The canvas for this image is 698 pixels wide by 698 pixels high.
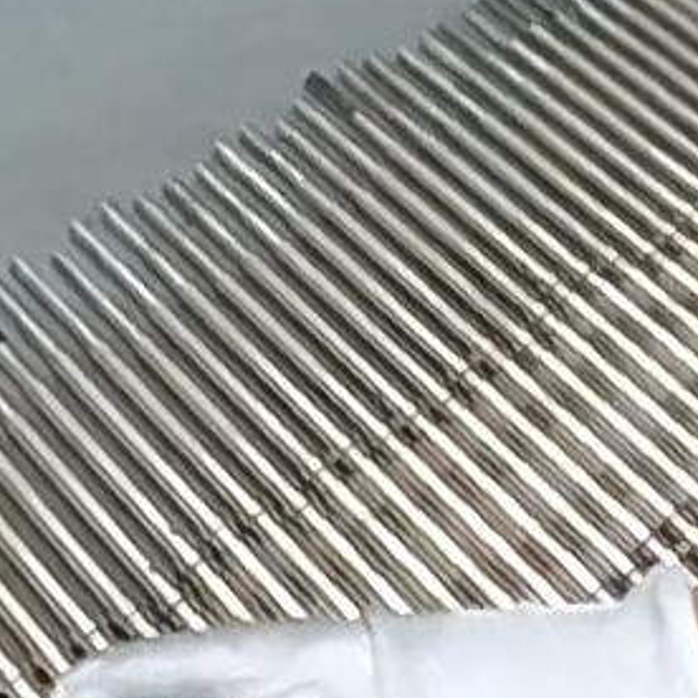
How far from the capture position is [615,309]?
0.44 metres

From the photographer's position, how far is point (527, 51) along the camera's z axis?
1.635 ft

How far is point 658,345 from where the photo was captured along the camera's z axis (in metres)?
0.43

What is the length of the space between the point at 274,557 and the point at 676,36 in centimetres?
22.7

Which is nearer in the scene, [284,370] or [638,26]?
[284,370]

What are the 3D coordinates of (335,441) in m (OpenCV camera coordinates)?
(-0.004, 0.024, 0.411)

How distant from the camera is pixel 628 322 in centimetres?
43.8

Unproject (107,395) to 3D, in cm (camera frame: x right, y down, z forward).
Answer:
(-6.3, 1.2, 41.8)

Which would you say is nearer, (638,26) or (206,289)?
(206,289)

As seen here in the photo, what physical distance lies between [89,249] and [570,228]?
137mm

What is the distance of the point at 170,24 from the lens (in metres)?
0.50

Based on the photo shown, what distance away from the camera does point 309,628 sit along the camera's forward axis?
1.182 ft

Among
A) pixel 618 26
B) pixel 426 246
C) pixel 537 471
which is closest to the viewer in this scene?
pixel 537 471

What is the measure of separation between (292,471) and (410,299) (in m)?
0.07

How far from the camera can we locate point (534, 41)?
503 millimetres

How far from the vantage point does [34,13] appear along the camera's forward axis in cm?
49.7

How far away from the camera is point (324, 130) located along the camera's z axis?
1.564 feet

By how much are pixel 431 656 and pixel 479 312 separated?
120 mm

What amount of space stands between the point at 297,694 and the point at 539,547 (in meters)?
0.08

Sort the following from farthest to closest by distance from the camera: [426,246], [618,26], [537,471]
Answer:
[618,26] → [426,246] → [537,471]

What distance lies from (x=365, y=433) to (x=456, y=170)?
9.8 cm

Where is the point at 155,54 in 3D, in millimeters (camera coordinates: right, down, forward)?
(-60, -92, 491)
